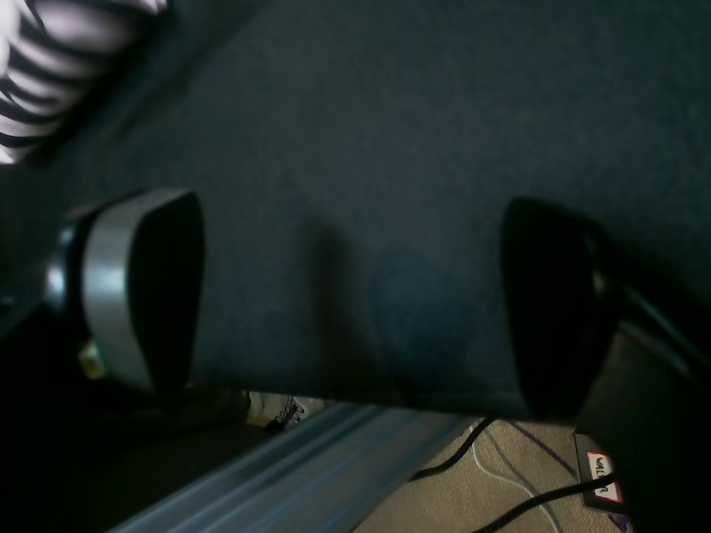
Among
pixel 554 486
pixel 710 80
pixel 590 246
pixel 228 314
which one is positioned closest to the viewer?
pixel 590 246

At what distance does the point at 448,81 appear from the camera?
14.0cm

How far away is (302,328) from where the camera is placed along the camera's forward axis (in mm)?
197

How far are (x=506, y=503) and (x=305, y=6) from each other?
3.605 ft

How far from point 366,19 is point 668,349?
4.92 inches

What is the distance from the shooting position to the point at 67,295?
0.233 ft

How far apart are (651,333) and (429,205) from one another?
90 mm

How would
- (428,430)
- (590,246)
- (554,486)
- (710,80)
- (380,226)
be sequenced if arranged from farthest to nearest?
(554,486) > (428,430) > (380,226) > (710,80) > (590,246)

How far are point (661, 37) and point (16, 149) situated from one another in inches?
11.84

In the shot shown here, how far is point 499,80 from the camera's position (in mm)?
131

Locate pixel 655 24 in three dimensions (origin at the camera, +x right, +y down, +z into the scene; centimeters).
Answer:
(6.3, -5.1, 10.9)

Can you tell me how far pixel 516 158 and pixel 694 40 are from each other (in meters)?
0.043

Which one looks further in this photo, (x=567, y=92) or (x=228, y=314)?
(x=228, y=314)

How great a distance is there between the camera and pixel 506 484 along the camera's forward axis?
1.042 m

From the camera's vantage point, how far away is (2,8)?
7.86 inches

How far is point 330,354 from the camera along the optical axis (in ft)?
0.624

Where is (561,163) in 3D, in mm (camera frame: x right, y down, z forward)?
(50, -25, 127)

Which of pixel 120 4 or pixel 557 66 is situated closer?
pixel 557 66

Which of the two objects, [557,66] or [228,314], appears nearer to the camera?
[557,66]

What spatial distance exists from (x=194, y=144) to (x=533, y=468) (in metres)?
0.987

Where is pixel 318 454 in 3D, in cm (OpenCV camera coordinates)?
(-2.4, 12.4, 33.8)

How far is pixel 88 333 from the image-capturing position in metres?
0.074

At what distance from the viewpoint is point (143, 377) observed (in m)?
0.077
